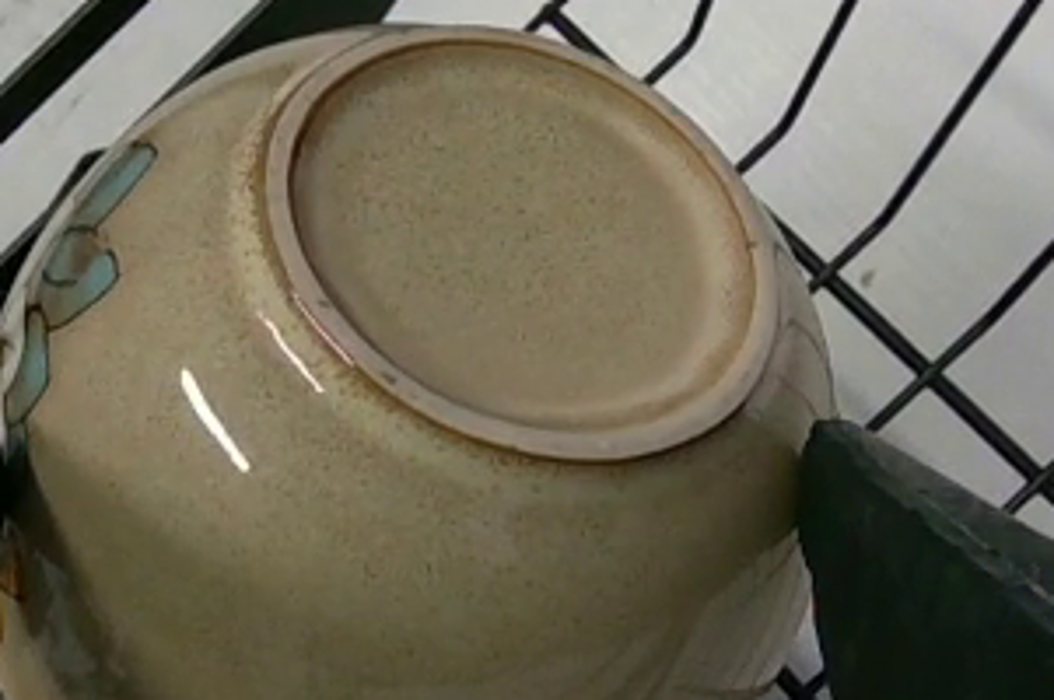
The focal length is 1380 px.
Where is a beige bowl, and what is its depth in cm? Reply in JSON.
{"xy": [407, 386], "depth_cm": 12.9}
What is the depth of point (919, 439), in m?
0.32
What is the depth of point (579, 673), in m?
0.14
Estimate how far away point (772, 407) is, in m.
0.14
